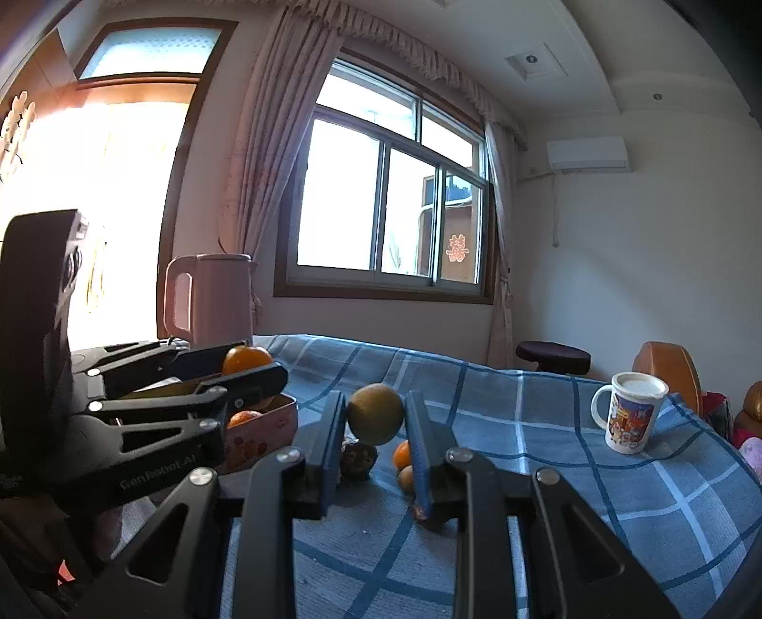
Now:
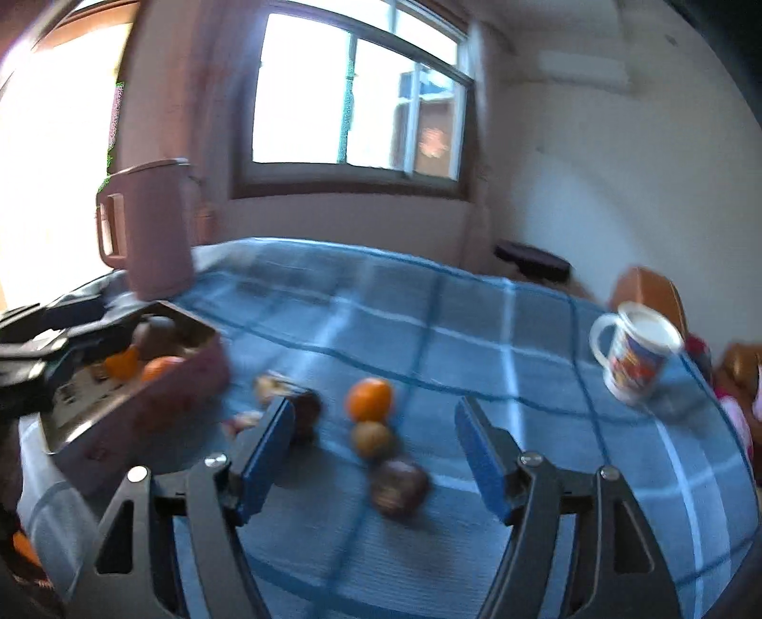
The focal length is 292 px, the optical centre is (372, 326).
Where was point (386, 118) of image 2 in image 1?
[413, 226]
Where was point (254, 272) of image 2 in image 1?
[306, 362]
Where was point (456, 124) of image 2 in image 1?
[476, 227]
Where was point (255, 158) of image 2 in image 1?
[299, 260]
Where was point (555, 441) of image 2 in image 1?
hidden
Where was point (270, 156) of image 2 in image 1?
[311, 259]
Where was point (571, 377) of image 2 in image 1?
[574, 440]
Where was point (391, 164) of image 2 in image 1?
[418, 271]
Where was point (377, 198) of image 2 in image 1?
[406, 304]
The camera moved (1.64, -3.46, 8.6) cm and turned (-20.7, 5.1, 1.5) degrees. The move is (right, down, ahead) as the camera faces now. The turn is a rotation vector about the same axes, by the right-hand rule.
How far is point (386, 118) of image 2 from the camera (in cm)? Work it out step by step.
Same point in image 1: (413, 226)
Lens distortion: too large to triangulate
Depth ≈ 146.7 cm
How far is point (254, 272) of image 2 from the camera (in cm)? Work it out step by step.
Same point in image 1: (306, 362)
Lens distortion: too large to triangulate
Depth ≈ 43.8 cm
